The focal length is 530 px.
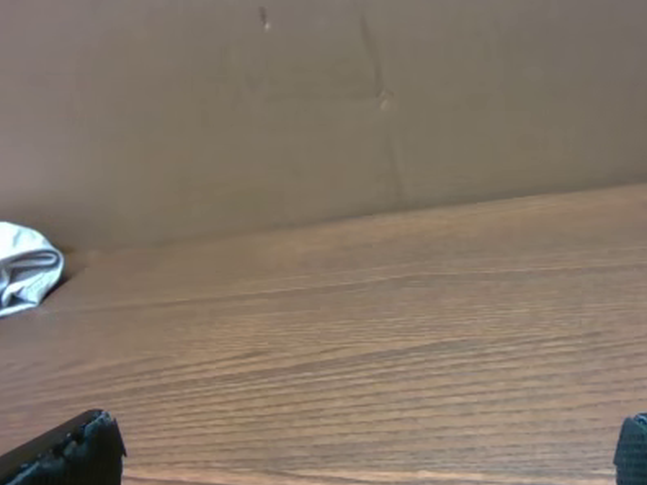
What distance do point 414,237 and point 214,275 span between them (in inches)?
8.93

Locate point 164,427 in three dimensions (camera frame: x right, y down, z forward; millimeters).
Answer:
(-116, 135, 397)

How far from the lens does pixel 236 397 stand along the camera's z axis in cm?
40.7

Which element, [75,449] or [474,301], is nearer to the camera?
[75,449]

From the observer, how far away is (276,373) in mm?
421

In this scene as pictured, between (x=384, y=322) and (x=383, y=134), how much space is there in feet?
0.811

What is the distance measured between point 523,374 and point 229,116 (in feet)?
1.442

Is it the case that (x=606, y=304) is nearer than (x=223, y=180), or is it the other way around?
(x=606, y=304)

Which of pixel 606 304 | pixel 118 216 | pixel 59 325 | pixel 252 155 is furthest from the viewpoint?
pixel 118 216

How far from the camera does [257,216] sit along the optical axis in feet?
2.273

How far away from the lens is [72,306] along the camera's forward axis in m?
0.630

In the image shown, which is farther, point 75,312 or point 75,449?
point 75,312

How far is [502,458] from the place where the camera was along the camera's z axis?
0.294 m

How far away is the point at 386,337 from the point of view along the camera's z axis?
426mm

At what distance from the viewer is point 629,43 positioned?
1.631 feet

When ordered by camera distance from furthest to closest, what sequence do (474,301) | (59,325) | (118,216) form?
1. (118,216)
2. (59,325)
3. (474,301)

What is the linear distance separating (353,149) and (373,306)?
0.725 feet

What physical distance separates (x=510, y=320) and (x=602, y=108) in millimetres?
283

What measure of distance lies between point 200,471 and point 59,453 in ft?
0.967

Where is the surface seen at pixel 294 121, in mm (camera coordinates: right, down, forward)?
(-31, -139, 615)

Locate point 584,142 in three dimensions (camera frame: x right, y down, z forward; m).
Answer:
(0.284, -0.109, 0.555)

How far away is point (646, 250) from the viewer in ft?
1.432

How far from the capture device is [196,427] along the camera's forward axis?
38.8 cm
